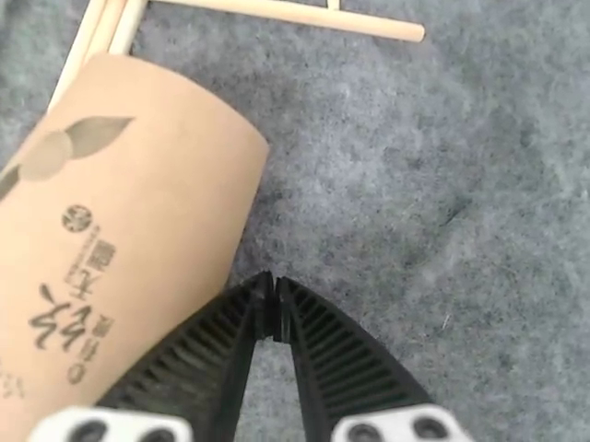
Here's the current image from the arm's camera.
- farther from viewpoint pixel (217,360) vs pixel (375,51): Pixel (375,51).
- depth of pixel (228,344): 9.7 centimetres.
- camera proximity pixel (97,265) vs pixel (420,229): Pixel (97,265).
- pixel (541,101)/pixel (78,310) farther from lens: Pixel (541,101).
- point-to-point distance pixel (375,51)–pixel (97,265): 11.5 centimetres.
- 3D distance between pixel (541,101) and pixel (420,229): 6.5 centimetres.
